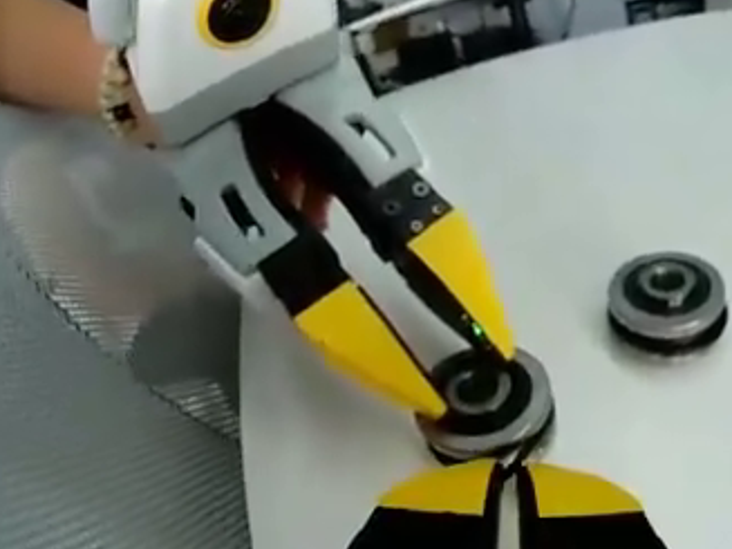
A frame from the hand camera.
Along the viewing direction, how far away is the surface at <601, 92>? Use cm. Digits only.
36.4

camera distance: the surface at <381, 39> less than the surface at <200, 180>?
nope

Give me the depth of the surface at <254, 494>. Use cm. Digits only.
15.7

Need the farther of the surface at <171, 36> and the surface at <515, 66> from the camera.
surface at <515, 66>

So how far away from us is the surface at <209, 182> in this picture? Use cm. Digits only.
14.8

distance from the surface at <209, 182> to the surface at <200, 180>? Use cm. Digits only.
0.3

